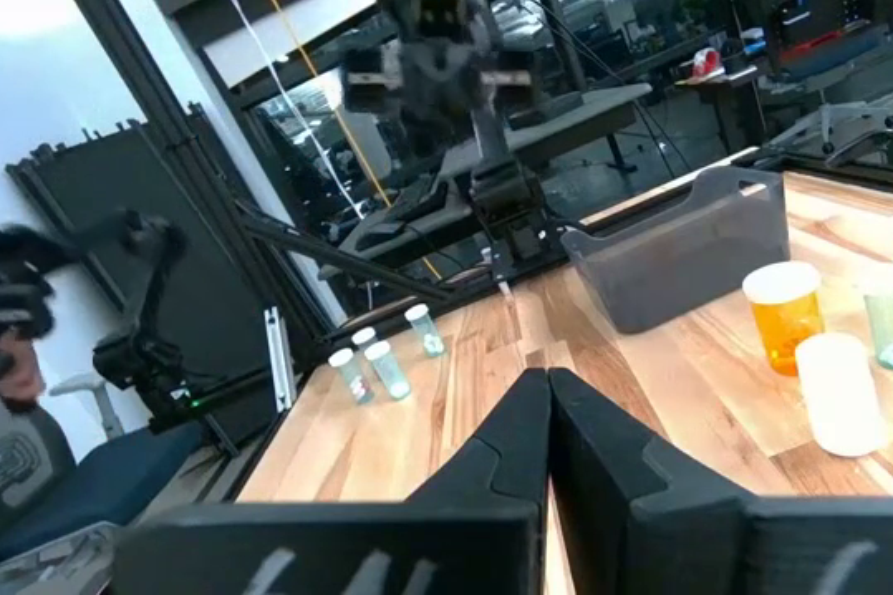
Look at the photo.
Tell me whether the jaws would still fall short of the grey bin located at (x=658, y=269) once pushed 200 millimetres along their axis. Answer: yep
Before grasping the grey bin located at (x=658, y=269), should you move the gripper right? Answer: yep
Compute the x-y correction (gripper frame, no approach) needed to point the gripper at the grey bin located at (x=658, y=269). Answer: right: 124 millimetres / down: 87 millimetres
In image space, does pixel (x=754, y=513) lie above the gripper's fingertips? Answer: nope
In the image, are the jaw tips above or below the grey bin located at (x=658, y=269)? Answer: below
